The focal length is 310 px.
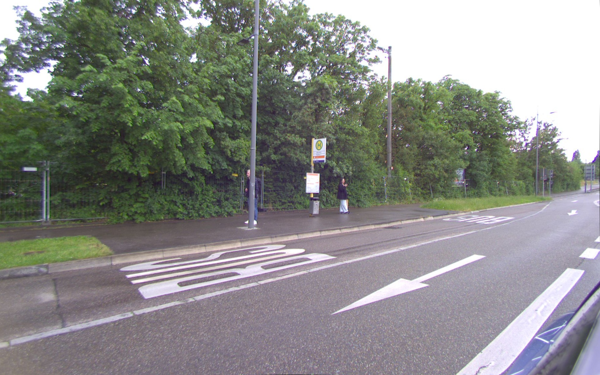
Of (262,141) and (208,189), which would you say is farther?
(262,141)

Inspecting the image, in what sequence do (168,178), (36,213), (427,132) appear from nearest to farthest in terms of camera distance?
(36,213)
(168,178)
(427,132)

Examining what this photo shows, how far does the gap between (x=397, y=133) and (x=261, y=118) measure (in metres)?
14.3

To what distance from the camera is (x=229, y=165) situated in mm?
13417

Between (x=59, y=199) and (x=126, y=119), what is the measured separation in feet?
12.9

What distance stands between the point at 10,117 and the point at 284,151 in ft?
33.5

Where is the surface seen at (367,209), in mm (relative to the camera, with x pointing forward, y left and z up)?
(17512, -4065, -1371)

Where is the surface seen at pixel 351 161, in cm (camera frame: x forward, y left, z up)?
(2004, -361, 138)

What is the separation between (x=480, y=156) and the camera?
33444 mm

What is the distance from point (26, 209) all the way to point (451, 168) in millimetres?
30789

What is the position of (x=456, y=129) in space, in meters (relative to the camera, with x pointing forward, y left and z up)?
(33.94, -17.52, 5.76)

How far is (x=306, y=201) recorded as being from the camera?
17.2 meters

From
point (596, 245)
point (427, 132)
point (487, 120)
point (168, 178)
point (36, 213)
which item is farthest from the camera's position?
point (487, 120)

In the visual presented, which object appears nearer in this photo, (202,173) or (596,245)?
(596,245)

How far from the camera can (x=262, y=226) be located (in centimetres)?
1039

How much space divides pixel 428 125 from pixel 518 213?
12.4 meters

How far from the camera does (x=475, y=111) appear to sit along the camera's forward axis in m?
32.4

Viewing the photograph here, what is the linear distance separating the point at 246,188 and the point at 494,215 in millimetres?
13352

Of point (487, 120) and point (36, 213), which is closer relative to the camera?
point (36, 213)

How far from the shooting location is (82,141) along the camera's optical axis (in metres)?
9.23

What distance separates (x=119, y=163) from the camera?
32.0 feet

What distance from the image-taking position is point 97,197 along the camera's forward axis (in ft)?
34.8

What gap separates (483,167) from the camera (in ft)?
104
